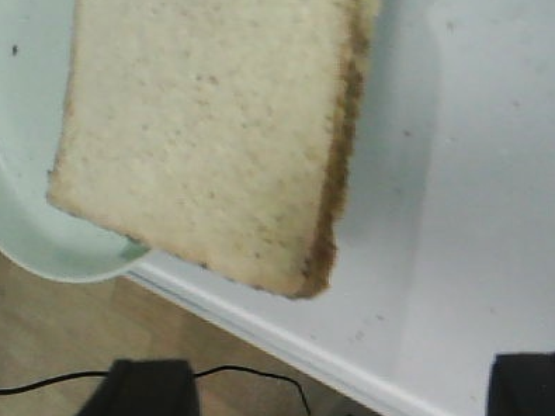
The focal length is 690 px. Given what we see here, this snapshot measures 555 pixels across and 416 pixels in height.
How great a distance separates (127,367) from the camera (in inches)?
3.25

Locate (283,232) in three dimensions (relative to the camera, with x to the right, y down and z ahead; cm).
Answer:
(0.2, 0.7, 18.2)

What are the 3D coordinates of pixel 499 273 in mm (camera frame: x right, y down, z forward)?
(54, 16, 163)

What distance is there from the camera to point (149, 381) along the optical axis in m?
0.08

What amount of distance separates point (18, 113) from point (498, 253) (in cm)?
19.1

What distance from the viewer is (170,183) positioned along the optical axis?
20.8 cm

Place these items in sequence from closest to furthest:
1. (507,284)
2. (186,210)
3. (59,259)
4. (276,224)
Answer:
(507,284), (276,224), (186,210), (59,259)

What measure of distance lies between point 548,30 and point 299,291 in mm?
89

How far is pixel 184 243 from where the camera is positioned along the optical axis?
20.5 centimetres

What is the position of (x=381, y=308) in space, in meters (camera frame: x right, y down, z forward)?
(0.028, 0.027, 0.184)

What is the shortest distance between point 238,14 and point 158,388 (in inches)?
5.34

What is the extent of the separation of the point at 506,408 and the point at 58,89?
0.21 meters

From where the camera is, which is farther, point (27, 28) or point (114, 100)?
point (27, 28)

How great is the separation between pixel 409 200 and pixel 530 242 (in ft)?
0.11

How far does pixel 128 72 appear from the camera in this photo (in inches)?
8.65

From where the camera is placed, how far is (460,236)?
16.9cm

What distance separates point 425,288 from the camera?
17.5 centimetres

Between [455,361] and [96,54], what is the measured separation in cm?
14.7

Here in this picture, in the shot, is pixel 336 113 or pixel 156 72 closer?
pixel 336 113

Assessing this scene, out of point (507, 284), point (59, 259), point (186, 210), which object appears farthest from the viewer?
point (59, 259)

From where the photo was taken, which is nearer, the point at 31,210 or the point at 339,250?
the point at 339,250

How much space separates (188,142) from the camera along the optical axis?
0.666 ft

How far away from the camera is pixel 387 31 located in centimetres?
17.9
